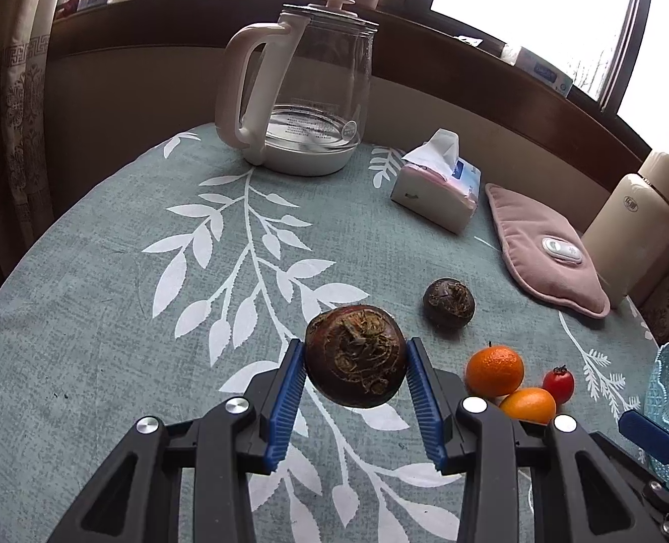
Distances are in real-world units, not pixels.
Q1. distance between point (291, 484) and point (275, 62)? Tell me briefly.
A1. About 13.2 inches apart.

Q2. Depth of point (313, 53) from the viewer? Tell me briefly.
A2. Maybe 10.3 inches.

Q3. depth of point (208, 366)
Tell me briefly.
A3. I'd say 6.1 inches.

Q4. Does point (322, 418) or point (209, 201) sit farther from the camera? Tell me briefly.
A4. It's point (209, 201).

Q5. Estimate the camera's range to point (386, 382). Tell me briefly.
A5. Its depth is about 4.2 inches.

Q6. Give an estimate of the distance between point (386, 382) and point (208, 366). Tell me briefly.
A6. 4.0 inches

